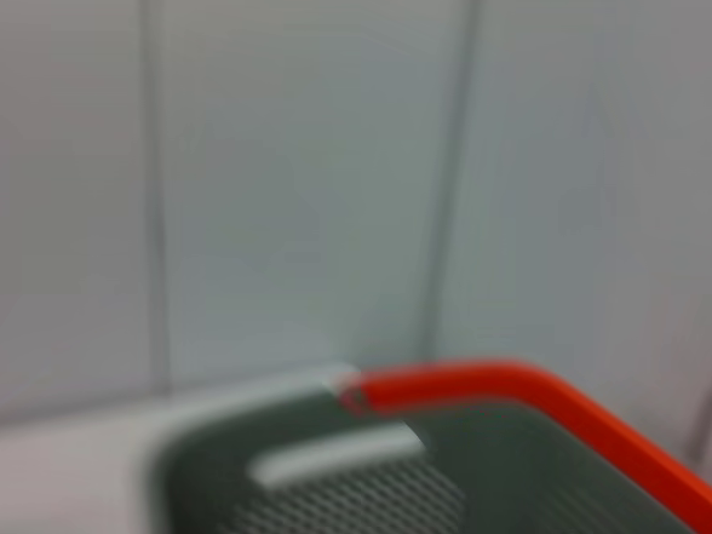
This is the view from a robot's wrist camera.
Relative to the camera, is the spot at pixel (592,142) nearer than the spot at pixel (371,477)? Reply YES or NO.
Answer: NO
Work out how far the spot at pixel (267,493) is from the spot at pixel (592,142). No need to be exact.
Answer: about 385 millimeters
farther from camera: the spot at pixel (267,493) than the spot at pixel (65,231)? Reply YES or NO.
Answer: NO
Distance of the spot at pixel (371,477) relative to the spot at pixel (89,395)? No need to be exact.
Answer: about 375 millimeters
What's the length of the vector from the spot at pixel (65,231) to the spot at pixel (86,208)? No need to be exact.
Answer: about 27 millimeters
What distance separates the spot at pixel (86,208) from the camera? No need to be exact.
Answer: about 656 millimeters
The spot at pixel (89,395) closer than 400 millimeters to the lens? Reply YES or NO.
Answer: NO
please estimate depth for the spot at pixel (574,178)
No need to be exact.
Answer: about 631 millimeters
